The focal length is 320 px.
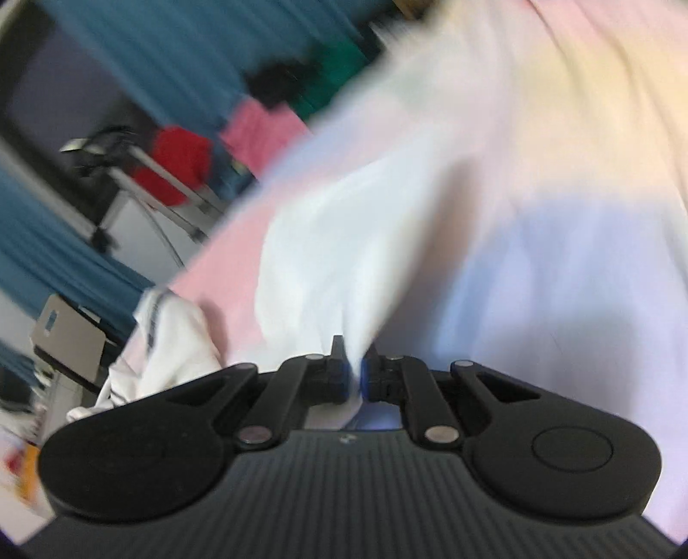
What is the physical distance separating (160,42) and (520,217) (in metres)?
1.667

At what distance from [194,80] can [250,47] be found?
320 millimetres

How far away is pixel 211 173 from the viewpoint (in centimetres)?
129.6

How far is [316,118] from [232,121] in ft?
1.901

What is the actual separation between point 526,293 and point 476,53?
0.395 m

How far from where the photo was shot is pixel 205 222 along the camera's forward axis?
4.299 ft

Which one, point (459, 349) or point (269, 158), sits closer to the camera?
point (459, 349)

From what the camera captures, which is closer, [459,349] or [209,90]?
[459,349]

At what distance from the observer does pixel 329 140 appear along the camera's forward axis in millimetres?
486

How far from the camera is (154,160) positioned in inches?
42.39

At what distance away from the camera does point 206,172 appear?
3.961ft

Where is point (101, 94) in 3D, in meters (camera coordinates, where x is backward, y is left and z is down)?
(-1.133, 1.331, -0.948)

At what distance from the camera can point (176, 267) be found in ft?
5.628

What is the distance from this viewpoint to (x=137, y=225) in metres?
1.507

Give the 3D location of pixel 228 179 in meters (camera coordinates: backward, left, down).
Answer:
(-1.356, 0.556, -0.419)

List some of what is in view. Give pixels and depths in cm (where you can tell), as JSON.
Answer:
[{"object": "white garment", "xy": [327, 241]}, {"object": "pastel sheet", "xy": [559, 258], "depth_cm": 18.6}]

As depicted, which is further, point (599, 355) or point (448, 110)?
point (448, 110)

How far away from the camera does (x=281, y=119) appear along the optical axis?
115.0 cm
